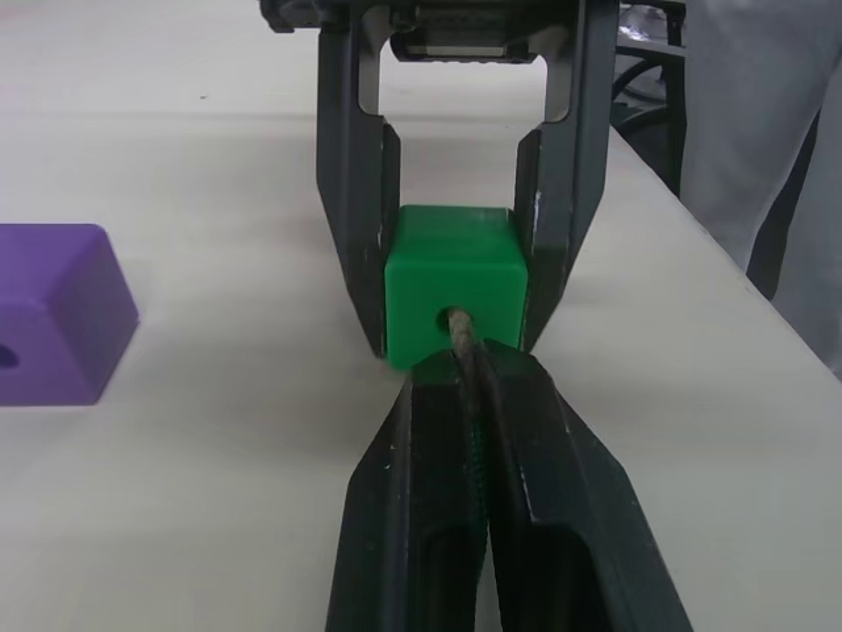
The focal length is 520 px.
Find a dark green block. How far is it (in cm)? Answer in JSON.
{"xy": [458, 300], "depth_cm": 10.4}
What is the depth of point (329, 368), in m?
0.12
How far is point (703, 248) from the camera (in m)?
0.17
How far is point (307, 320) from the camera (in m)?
0.14
